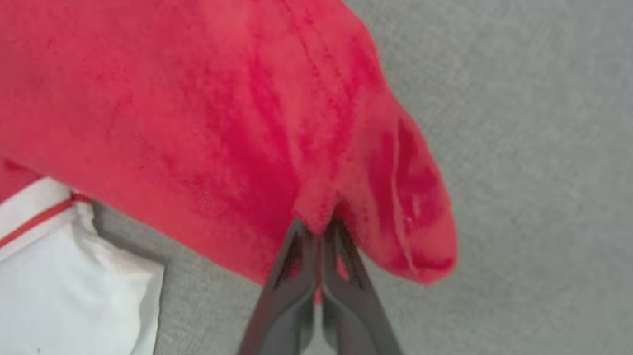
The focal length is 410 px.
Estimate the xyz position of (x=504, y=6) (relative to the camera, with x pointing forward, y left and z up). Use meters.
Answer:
(0.184, -0.084, 0.077)

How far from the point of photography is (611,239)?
0.670 ft

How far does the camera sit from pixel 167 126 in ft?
0.552

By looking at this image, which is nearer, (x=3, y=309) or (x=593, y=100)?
(x=3, y=309)

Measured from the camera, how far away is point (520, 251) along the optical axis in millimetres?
196

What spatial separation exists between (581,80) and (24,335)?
28.1 centimetres

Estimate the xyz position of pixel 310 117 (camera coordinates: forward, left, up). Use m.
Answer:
(0.164, 0.002, 0.024)

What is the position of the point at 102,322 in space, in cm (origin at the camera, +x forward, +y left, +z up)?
(16.7, 9.3, -6.3)

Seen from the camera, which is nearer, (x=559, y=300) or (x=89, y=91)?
(x=89, y=91)

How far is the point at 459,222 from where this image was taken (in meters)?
0.189

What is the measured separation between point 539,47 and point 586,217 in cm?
8.8

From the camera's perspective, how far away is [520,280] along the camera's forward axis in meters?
0.198

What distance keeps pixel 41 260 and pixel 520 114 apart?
222 millimetres

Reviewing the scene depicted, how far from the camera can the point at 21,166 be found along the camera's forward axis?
0.169 metres

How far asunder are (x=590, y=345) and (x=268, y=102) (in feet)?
0.687

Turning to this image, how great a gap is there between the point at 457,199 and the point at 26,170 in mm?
192

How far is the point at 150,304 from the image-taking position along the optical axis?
0.172 m

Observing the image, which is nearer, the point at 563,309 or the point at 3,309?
the point at 3,309

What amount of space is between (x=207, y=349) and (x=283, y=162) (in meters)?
0.095

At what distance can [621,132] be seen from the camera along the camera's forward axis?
7.89 inches

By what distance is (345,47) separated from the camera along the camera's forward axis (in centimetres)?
16.6
